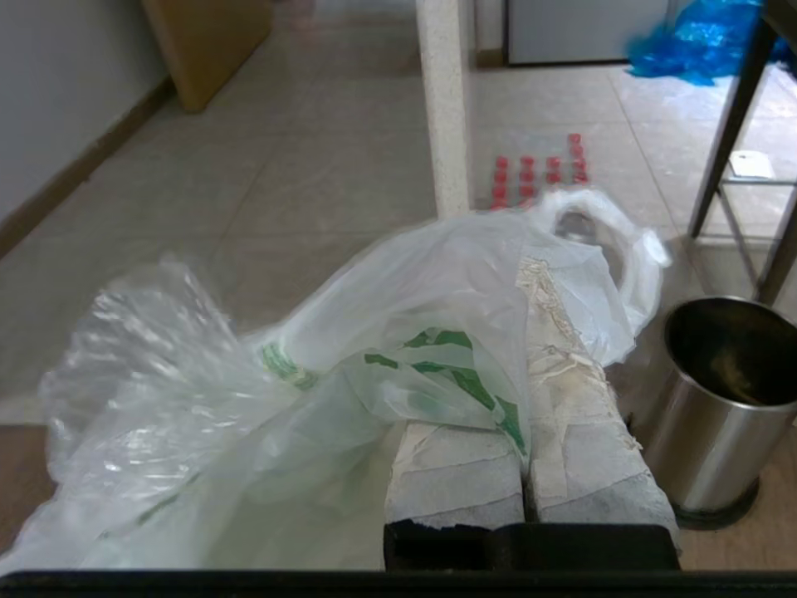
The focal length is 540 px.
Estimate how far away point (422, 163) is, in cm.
170.8
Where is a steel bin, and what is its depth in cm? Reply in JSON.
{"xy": [714, 431], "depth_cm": 68.1}
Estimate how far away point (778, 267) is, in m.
0.880
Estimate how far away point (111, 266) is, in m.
1.408
